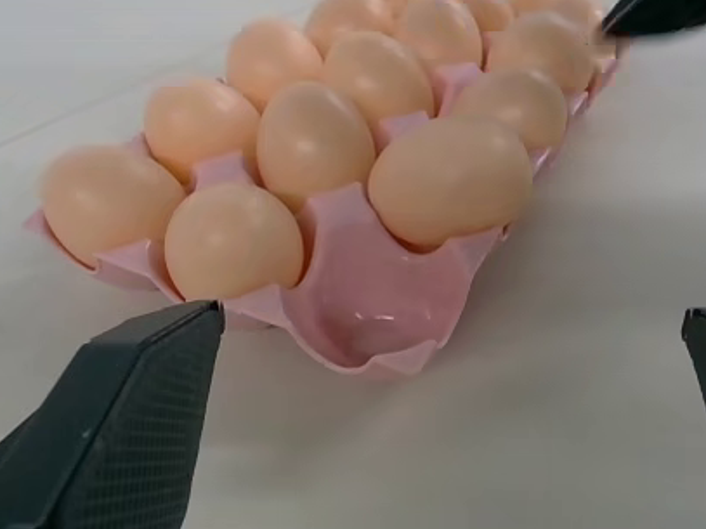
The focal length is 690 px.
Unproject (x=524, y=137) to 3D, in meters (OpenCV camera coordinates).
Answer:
(0.051, -0.037, 0.200)

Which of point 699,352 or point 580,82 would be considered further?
point 580,82

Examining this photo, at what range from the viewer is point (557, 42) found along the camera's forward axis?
0.749 feet

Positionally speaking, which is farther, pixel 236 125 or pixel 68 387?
pixel 236 125

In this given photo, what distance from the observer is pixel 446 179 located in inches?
7.06

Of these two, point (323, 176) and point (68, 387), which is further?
point (323, 176)

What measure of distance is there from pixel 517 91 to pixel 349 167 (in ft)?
0.191

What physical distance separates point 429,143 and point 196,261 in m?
0.068

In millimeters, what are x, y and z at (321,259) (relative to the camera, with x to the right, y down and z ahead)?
(-8, -1, 182)

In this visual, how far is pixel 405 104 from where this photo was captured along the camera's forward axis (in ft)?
0.677

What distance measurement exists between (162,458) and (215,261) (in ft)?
0.324

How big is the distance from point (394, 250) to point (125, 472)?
0.123m

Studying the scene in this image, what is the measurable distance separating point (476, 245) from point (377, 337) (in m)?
0.036

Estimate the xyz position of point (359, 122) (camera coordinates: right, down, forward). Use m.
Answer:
(0.002, -0.040, 0.195)

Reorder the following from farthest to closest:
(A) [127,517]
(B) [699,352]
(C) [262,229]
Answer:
(C) [262,229]
(B) [699,352]
(A) [127,517]

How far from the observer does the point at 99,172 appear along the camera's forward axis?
17.9cm

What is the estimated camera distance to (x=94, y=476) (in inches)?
2.50

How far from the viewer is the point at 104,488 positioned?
6.5 centimetres

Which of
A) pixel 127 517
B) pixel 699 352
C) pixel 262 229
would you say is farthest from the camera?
pixel 262 229

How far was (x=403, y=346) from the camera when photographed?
18.2 centimetres

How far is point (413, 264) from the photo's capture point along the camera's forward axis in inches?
7.24

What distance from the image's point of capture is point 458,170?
0.587 feet
